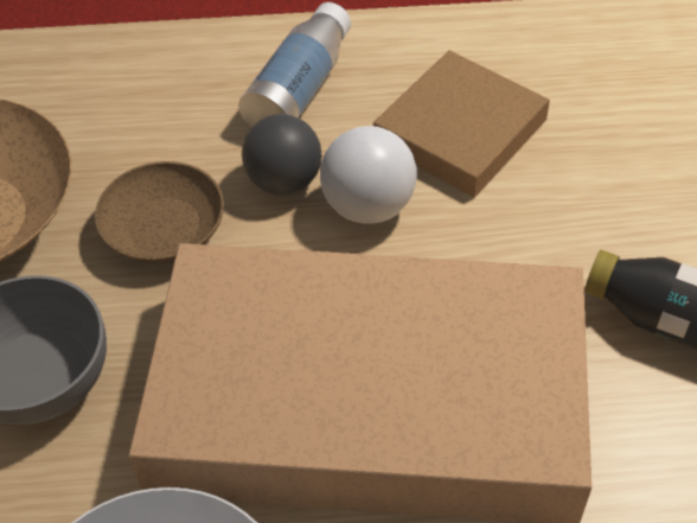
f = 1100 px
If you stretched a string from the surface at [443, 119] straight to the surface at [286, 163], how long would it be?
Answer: 13 cm
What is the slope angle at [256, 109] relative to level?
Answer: 90 deg
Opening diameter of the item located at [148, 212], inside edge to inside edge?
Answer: 8 cm
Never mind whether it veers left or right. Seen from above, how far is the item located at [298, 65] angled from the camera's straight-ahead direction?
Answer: 27 deg
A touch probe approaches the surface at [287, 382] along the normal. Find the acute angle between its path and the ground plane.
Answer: 90 deg
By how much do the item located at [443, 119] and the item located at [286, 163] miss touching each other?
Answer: 5 cm
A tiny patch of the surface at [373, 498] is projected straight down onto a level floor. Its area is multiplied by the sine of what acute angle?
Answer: 0 deg
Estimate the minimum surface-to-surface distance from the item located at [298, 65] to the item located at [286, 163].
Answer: 1 cm
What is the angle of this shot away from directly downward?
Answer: 38 deg
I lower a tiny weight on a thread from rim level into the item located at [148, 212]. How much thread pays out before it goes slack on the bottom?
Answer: 2 cm
